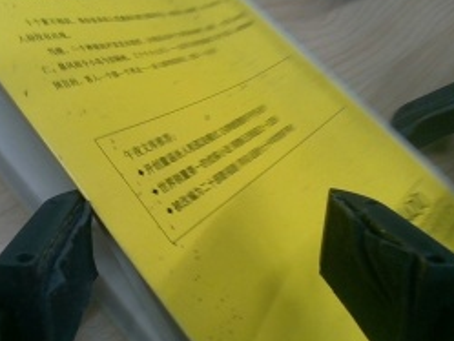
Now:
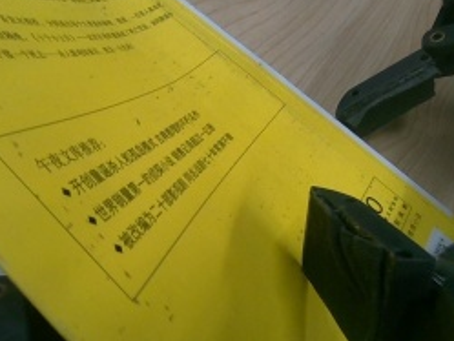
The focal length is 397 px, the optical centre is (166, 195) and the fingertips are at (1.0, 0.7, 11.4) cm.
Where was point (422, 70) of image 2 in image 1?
out of view
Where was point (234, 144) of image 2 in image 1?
[293, 135]
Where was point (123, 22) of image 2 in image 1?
[210, 29]
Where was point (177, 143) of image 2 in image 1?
[239, 133]
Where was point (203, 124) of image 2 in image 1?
[267, 117]
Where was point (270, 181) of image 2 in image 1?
[320, 168]
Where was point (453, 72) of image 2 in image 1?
out of view
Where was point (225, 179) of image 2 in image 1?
[276, 164]
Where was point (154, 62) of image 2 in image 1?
[231, 64]
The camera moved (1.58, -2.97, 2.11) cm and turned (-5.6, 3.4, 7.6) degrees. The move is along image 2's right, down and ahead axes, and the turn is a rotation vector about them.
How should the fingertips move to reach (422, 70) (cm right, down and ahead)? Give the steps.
Same point in image 1: out of view, so can't triangulate
Depth ≈ 15.9 cm
Right of the camera = (x - centre x) · depth / focal length = (422 - 166) · 15.9 / 397 = 10.3 cm
Down from the camera = (y - centre y) · depth / focal length = (70 - 195) · 15.9 / 397 = -5.0 cm
Offset = (right, down, depth) - fingertips = (10.3, -5.0, 15.9) - (1.0, 0.7, 11.4) = (9.3, -5.7, 4.5) cm
If I closed now, would that point be between the fingertips? no
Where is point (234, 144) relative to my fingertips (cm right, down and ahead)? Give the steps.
Same point in image 1: (293, 135)
Lens distortion: small
Corrected for the turn = (293, 135) rotated by (5.6, -3.4, -7.6) degrees = (258, 81)
Shift in y = 81 - 144 = -63 px
Pixels from centre = 81 - 195 = -114 px
Depth = (focal length · move down - pixels from centre · move ahead) / shift = (397 · (-2.97) - (-114) · 2.11) / (-63) = (-1179.09 - (-240.54)) / (-63) = -938.55 / (-63) = 14.9 cm
Right of the camera = (x - centre x) · depth / focal length = (234 - 166) · 14.9 / 397 = 2.6 cm
Down from the camera = (y - centre y) · depth / focal length = (144 - 195) · 14.9 / 397 = -1.9 cm
Offset = (right, down, depth) - fingertips = (2.6, -1.9, 14.9) - (1.0, 0.7, 11.4) = (1.6, -2.6, 3.5) cm
If I closed now, would that point be between the fingertips? no
